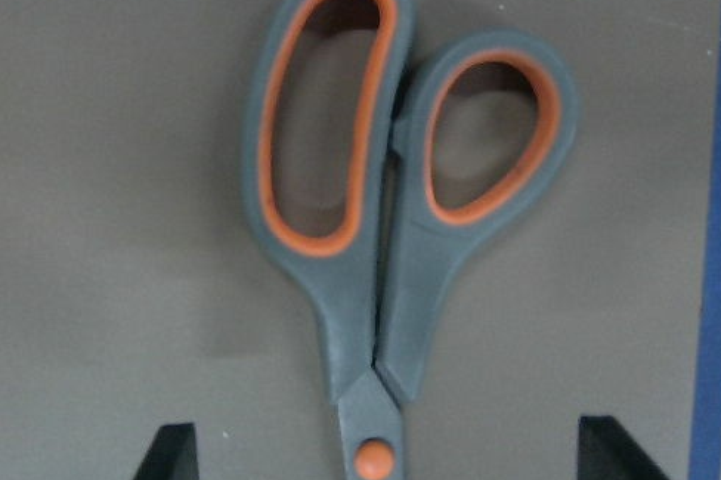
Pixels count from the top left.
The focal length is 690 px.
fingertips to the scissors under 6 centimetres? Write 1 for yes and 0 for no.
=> 1
